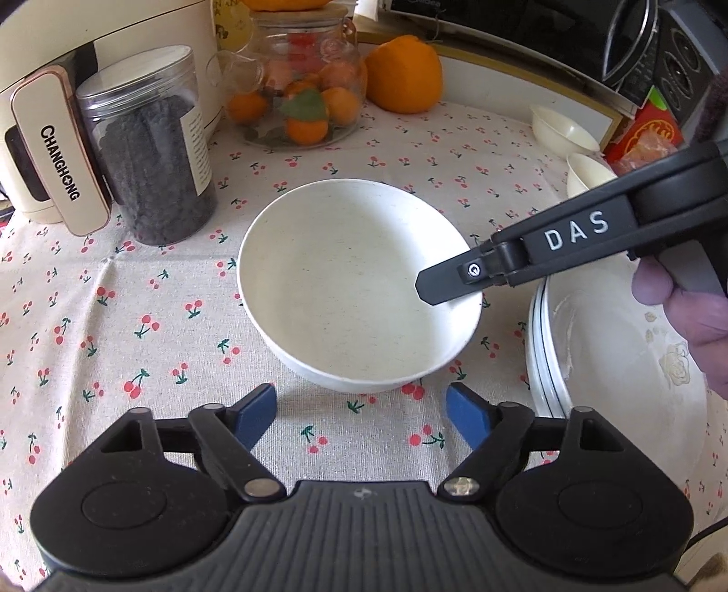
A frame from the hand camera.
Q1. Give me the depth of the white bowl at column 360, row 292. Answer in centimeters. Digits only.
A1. 17.5

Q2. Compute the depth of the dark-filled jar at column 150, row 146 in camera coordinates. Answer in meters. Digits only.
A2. 0.144

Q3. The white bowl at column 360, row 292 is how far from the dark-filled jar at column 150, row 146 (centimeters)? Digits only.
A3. 14.4

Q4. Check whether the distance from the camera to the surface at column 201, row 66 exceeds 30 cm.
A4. Nope.

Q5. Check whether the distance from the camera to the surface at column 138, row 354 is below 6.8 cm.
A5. Nope.

